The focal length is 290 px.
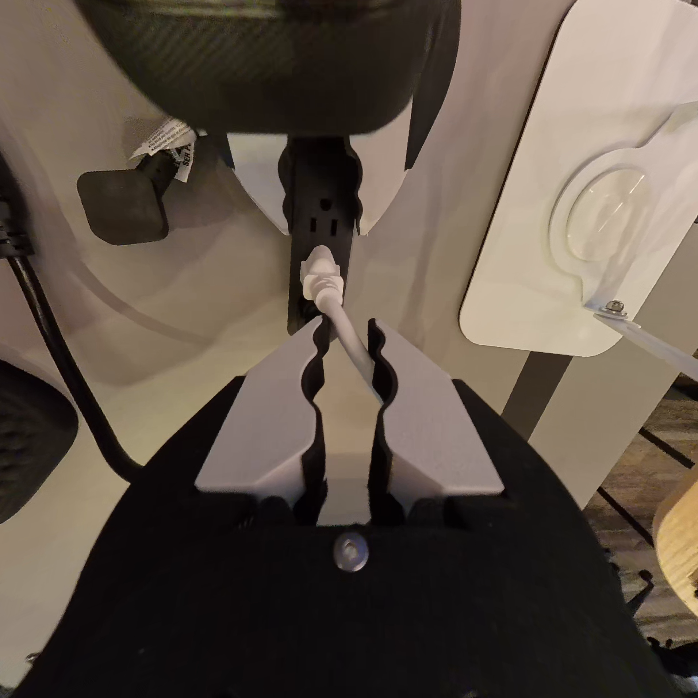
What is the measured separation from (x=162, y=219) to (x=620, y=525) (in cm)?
277.0

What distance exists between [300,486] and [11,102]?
0.253 m

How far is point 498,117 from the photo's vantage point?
0.190 meters

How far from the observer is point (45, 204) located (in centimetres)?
17.9

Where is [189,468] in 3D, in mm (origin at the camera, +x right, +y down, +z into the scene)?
(-36, 27, 67)

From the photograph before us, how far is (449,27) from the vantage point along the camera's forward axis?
95 millimetres

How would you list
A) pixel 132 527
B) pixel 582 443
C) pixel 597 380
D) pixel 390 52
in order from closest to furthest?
pixel 390 52
pixel 132 527
pixel 597 380
pixel 582 443

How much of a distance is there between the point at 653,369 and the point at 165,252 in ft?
1.503

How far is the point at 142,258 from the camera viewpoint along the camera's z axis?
199mm

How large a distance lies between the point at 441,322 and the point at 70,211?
10.54 inches

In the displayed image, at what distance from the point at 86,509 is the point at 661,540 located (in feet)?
1.432

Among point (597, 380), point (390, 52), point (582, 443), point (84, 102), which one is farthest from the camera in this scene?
point (582, 443)

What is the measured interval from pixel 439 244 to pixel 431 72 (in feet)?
0.402

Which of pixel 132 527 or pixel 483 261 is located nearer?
pixel 132 527

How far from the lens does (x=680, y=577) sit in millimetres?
137

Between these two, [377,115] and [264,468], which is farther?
[264,468]

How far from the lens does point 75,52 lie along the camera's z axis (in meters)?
0.153

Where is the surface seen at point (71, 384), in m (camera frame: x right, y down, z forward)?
(-0.164, 0.021, 0.174)

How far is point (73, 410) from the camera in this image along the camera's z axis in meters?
0.239

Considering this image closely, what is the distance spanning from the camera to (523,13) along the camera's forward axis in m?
0.169

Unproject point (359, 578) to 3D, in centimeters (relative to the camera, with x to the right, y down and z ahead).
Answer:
(0.2, 3.6, 4.7)

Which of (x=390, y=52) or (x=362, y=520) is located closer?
(x=390, y=52)

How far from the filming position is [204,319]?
22.3 centimetres
